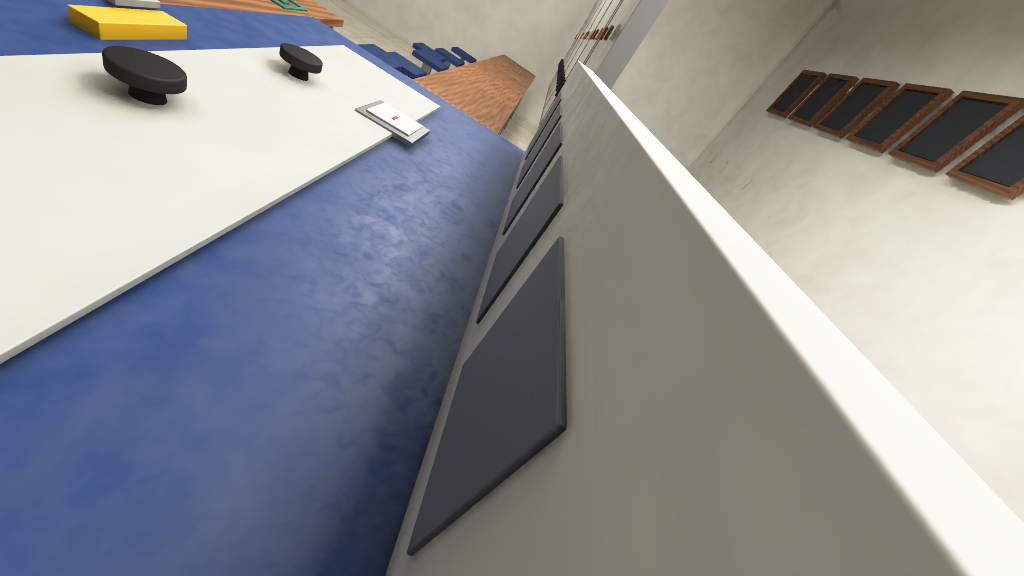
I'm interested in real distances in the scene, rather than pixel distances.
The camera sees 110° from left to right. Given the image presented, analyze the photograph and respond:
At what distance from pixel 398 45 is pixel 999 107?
6.861 m

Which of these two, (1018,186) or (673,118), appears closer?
(1018,186)

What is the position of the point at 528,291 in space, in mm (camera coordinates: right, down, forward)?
(15, 3, 334)

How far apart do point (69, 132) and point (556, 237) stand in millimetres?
623

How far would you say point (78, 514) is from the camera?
10.22 inches

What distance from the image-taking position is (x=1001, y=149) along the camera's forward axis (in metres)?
2.666

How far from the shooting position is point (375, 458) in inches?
15.23

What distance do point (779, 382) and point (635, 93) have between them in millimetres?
7404

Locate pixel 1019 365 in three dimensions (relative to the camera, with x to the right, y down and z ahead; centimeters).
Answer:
(299.9, 45.8, 214.6)

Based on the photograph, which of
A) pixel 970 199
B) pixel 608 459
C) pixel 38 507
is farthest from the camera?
pixel 970 199

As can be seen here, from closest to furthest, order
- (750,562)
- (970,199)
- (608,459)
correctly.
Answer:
1. (750,562)
2. (608,459)
3. (970,199)

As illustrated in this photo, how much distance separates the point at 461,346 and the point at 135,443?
34.5cm

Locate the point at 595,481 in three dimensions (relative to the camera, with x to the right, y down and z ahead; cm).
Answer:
(3.1, 7.2, 13.5)

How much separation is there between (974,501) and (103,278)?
1.897 ft

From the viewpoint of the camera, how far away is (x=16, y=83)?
0.466 m

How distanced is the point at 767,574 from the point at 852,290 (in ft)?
14.038

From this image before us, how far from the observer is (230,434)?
0.337 m

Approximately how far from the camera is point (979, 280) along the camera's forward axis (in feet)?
8.143

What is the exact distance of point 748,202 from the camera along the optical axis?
4937mm

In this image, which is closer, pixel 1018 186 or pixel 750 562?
pixel 750 562

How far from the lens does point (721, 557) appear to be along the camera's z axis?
0.084 m

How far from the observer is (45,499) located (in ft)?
0.842

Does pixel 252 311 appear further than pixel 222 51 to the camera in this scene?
No
